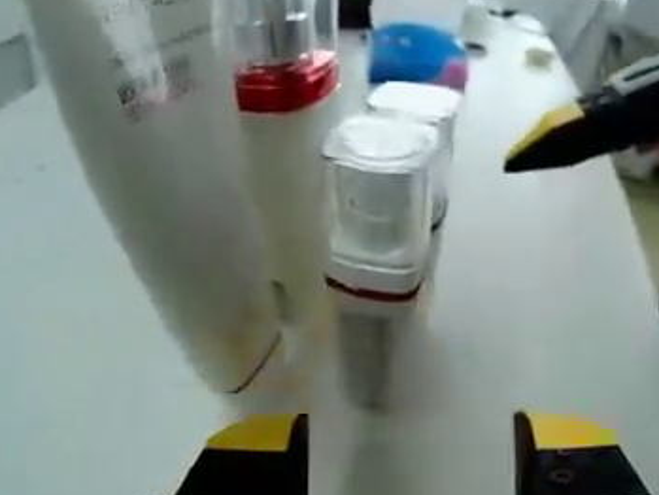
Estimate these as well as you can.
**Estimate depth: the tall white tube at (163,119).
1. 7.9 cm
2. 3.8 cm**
1

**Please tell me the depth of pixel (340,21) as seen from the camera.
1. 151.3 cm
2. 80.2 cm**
2

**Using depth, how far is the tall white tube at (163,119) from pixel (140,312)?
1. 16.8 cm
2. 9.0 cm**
1

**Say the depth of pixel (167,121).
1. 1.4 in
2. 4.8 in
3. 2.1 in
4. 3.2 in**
4

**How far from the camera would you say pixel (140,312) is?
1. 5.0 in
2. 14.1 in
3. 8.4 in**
3

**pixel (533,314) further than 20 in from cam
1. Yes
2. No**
2

